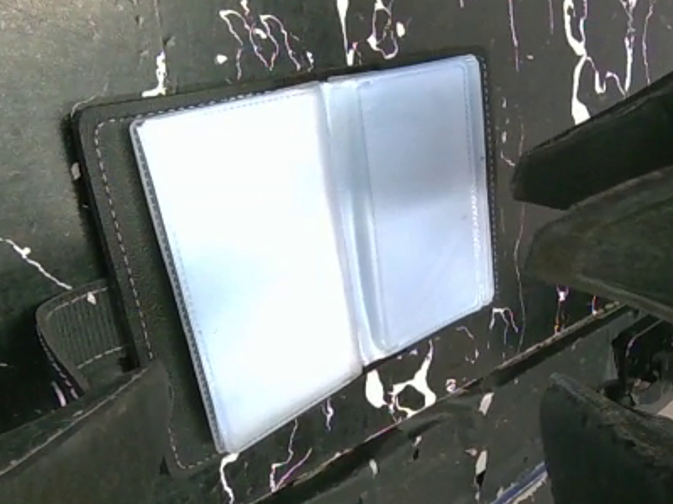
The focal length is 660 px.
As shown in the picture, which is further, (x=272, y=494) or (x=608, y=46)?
(x=608, y=46)

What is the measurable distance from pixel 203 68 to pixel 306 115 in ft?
0.106

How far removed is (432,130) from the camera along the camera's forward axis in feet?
0.761

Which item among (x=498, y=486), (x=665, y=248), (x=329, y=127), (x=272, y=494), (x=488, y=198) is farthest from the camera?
(x=498, y=486)

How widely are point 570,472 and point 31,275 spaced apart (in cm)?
12.8

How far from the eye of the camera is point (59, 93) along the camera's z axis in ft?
0.518

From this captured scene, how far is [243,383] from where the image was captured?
0.181 metres

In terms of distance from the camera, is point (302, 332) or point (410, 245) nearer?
point (302, 332)

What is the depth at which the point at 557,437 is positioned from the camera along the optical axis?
0.429ft

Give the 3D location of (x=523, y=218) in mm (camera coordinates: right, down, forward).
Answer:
(84, -15, 295)

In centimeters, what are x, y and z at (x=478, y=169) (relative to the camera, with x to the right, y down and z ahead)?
(5.3, -3.1, 25.0)

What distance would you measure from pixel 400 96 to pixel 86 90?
100 mm

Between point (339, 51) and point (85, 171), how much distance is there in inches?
3.55

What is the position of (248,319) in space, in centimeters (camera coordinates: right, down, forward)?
(-2.4, 1.9, 18.4)

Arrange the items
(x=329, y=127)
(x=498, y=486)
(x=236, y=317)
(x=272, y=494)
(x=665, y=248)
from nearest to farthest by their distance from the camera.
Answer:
(x=665, y=248)
(x=236, y=317)
(x=329, y=127)
(x=272, y=494)
(x=498, y=486)

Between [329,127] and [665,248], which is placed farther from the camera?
[329,127]

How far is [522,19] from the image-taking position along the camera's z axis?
10.73 inches

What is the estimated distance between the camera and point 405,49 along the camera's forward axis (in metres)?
0.231

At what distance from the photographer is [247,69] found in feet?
0.624

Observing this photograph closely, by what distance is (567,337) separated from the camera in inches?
13.44

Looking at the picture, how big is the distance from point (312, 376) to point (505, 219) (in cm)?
12.7

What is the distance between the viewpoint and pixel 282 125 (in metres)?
0.191

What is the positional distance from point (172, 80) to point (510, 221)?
6.53 inches
